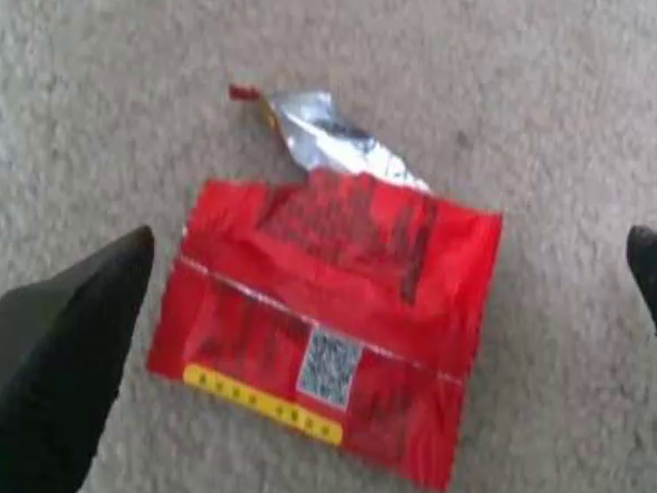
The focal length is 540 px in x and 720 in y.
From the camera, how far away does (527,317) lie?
0.138m

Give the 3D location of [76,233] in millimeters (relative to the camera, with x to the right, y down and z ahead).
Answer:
(-63, -2, 135)

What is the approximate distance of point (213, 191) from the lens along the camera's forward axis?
0.130 m

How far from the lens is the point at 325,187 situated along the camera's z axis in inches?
5.18

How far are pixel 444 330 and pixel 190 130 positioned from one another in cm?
7.4

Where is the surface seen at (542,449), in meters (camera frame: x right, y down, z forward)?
(0.053, 0.038, 0.134)

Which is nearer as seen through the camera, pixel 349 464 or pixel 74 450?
pixel 74 450

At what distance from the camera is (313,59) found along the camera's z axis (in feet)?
0.472

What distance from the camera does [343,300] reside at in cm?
12.9

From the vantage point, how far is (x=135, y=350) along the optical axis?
13.2cm

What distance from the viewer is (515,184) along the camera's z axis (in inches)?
5.62

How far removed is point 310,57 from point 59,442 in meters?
0.092

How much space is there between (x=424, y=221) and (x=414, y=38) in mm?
40

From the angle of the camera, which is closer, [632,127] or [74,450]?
[74,450]

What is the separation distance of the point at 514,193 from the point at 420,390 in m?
0.047

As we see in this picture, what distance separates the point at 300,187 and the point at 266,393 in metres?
0.038

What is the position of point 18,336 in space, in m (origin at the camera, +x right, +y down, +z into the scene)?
(-0.048, 0.010, 0.083)

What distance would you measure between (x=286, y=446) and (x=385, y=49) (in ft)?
0.268

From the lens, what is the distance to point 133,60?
141 millimetres

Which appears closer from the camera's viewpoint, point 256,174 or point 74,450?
point 74,450

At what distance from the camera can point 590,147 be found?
0.478ft
